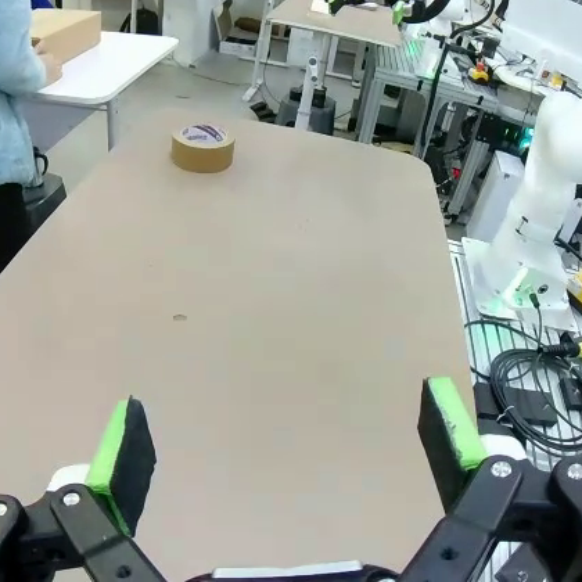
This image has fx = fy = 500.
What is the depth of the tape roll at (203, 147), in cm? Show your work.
Actual size ≈ 10.7 cm
Edge pixels: (171, 148), (233, 148)
Apparent size = 233 − 171 = 62 px
Distance from the camera = focal length × actual size ÷ apparent size = 500 × 10.7 ÷ 62 = 86.3 cm
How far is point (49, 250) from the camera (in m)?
0.639
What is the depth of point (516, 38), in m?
2.002
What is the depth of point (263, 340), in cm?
56.5
